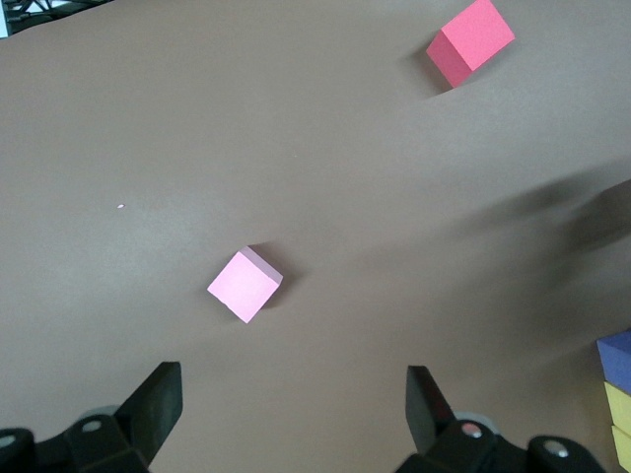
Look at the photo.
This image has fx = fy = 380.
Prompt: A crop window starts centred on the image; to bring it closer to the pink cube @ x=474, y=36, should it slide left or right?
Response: right

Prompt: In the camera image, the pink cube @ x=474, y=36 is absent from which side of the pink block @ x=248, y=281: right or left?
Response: left

